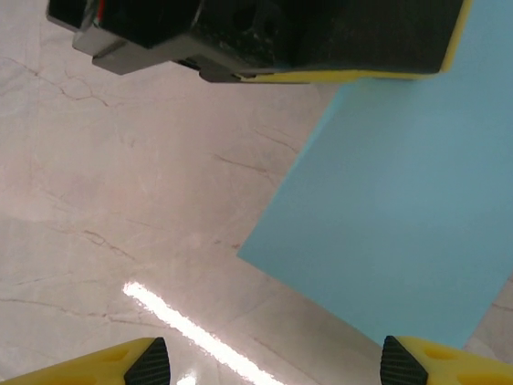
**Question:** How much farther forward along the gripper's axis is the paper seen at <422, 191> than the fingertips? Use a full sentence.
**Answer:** Counting only the direction the gripper points, the paper seen at <422, 191> is ahead of the jaw tips by 2.7 inches.

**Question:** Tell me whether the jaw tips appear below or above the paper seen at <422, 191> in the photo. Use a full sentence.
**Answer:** The jaw tips appear below the paper seen at <422, 191> in the photo.

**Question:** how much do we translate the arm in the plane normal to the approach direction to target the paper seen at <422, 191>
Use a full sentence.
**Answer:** The planar move that aligns the end effector with the paper seen at <422, 191> is 2.4 inches to the right and 0.7 inches up.

